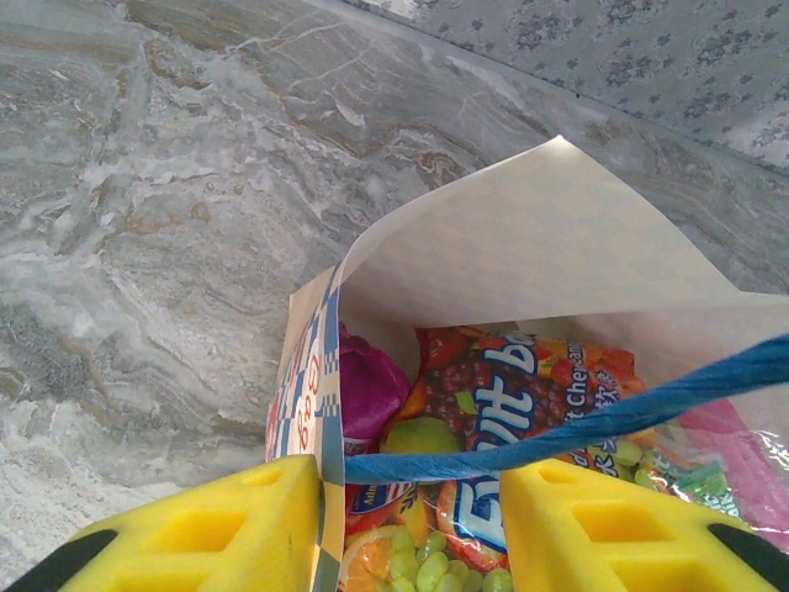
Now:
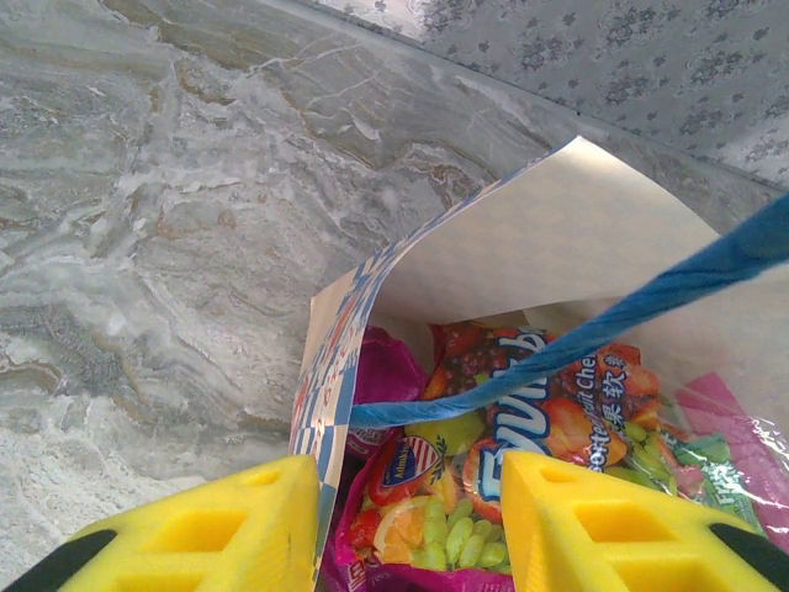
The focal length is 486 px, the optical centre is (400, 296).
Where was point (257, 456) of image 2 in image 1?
[232, 462]
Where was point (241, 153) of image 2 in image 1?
[216, 141]
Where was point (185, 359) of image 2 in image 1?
[156, 361]
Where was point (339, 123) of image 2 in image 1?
[322, 108]
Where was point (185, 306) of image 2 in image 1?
[156, 305]
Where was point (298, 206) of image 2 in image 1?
[277, 198]
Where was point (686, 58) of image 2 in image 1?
[692, 37]
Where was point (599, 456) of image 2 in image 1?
hidden
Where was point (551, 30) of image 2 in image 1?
[549, 7]
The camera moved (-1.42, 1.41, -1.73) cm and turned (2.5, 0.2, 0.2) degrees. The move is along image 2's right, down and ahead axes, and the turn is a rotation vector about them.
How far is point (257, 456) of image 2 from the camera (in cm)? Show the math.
Same point in image 1: (232, 462)
Lens distortion: small
Without the rotation = (232, 462) rotated by (-2.5, -0.2, -0.2) degrees = (228, 487)
Shift in y = 487 − 456 = 31 px
Pixels from centre = 487 − 296 = 191 px
Depth = (focal length × move down − pixels from centre × move ahead) ÷ shift = (486 × 1.41 − 191 × (-1.73)) ÷ 31 = (685.26 − (-330.43)) ÷ 31 = 1015.69 ÷ 31 = 32.8 cm
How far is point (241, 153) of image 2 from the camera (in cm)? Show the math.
Same point in image 1: (216, 141)
Lens distortion: small
Without the rotation = (216, 141) rotated by (-2.5, -0.2, -0.2) degrees = (216, 165)
Shift in x = 216 − 241 = -25 px
Pixels from centre = 216 − 400 = -184 px
Depth = (focal length × move right − pixels from centre × move ahead) ÷ shift = (486 × (-1.42) − (-184) × (-1.73)) ÷ (-25) = (-690.12 − 318.32) ÷ (-25) = -1008.44 ÷ (-25) = 40.3 cm
